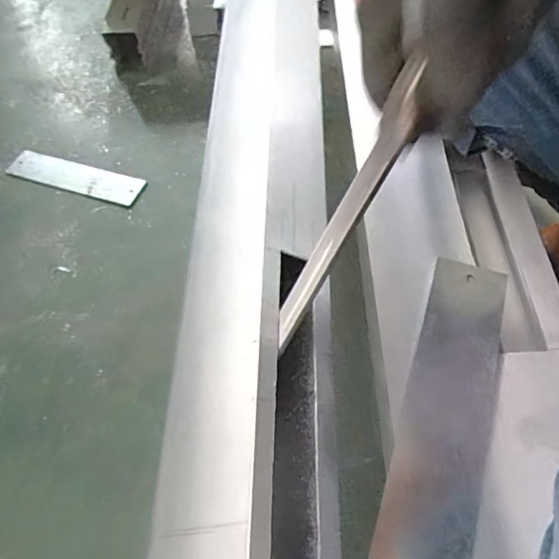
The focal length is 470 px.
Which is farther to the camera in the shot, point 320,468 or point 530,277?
point 530,277

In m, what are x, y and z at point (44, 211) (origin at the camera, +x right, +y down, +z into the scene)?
(-0.375, -0.108, 0.749)

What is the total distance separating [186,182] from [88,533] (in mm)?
512

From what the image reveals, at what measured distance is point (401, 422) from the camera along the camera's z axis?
336 millimetres

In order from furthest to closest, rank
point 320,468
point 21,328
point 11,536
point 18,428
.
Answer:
point 21,328, point 18,428, point 11,536, point 320,468

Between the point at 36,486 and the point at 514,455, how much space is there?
1.614 feet

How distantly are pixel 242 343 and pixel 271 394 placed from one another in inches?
1.66

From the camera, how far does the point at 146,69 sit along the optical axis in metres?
0.899

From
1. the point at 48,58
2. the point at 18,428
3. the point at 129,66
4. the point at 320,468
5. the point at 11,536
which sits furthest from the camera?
the point at 48,58

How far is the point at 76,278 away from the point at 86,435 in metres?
0.234

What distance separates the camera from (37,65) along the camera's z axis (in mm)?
964

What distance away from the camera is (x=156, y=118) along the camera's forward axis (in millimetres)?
855

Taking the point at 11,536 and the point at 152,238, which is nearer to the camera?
the point at 11,536

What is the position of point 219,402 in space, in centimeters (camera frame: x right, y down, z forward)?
(-3.7, 7.5, 28.8)

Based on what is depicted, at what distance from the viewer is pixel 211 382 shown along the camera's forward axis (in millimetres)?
311

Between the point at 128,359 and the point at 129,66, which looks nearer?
the point at 128,359

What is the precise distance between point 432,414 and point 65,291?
53.8cm

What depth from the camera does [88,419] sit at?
568mm

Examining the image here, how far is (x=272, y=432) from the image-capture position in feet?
0.773

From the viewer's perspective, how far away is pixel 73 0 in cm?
108.0

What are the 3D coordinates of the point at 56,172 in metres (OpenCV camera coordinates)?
(-0.371, -0.177, 0.779)

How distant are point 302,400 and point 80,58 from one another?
96.2 cm

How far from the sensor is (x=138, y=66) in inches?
35.06
